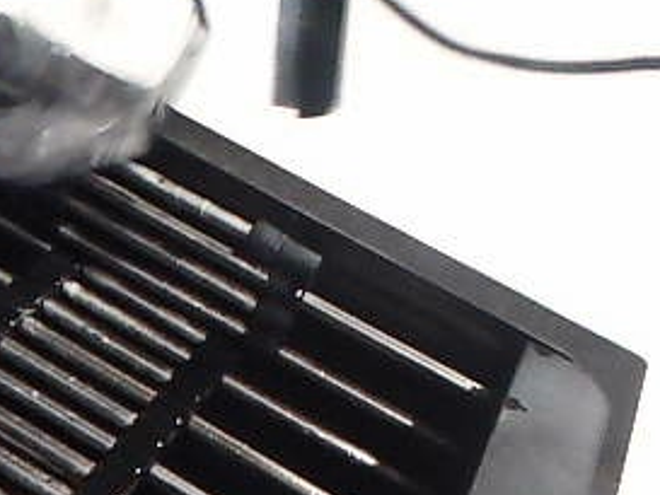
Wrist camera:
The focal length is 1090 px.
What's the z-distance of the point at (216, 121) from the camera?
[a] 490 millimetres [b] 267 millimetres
a
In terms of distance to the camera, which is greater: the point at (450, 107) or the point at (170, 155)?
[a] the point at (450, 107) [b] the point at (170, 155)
a
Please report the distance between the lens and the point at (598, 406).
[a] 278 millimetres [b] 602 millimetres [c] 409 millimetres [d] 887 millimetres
c
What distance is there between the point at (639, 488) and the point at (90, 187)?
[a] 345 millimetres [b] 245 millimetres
b
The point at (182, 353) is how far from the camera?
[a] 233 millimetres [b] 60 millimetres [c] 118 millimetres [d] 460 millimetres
d
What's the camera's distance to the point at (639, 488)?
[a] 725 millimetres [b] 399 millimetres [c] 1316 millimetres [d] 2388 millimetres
b
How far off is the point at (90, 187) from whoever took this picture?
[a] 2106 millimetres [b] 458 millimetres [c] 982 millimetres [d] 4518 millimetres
b
